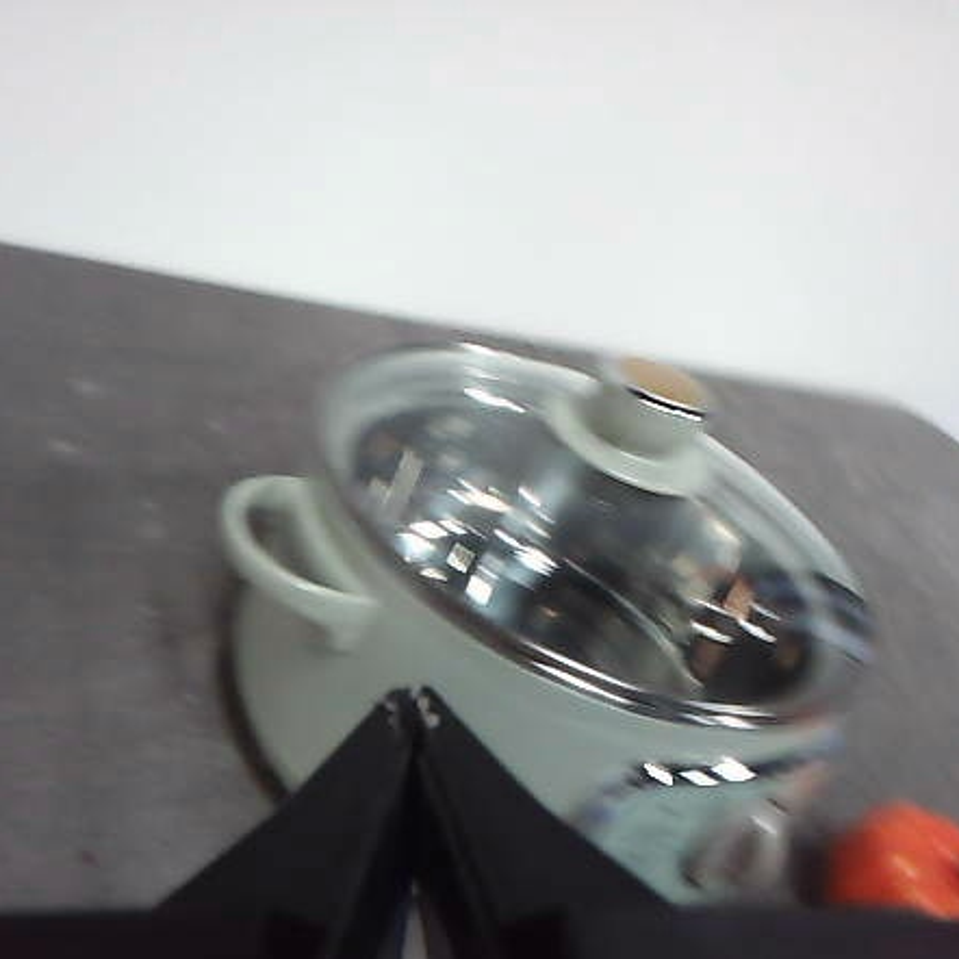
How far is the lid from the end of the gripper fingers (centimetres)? 38.9
